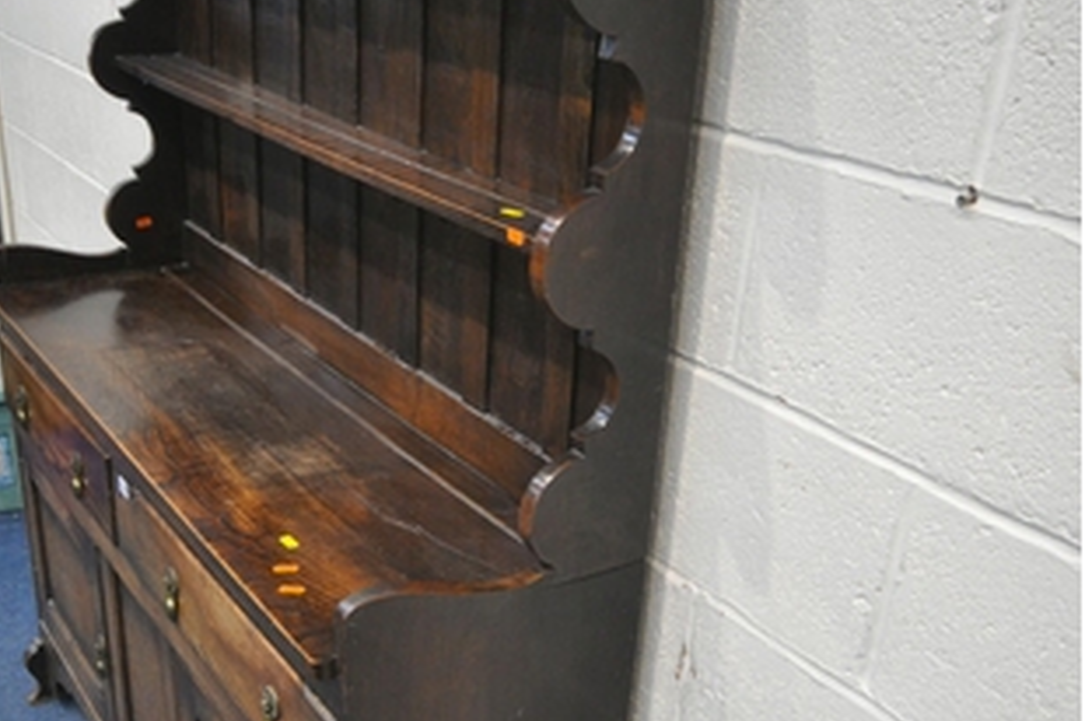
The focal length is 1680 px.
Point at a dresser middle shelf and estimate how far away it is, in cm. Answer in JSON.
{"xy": [351, 148], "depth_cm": 238.6}
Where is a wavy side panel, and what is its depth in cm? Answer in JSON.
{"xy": [642, 176], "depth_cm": 199.8}
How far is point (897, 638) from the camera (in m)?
1.973
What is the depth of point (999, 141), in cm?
174.6
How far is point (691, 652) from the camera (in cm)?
227.2
